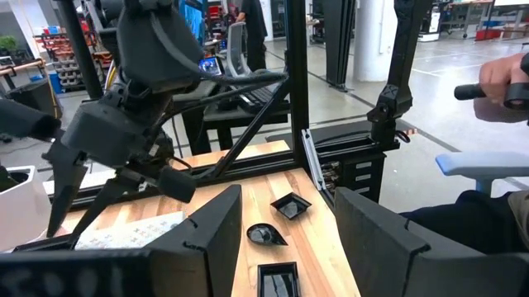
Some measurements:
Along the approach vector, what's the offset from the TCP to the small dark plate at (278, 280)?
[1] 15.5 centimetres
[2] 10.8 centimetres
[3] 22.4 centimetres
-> 3
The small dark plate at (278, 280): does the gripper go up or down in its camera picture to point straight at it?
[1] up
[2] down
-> 2
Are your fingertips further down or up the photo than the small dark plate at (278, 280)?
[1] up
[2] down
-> 1
